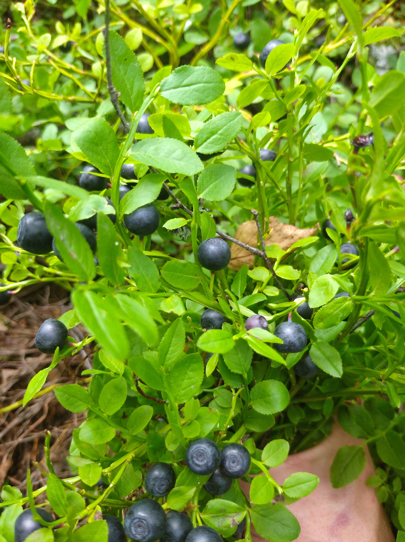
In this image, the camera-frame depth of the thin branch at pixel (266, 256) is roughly 0.127 metres.
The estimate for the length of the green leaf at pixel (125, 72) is 0.019 metres.
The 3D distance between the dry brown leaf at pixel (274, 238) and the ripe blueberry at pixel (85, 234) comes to 0.067 metres.
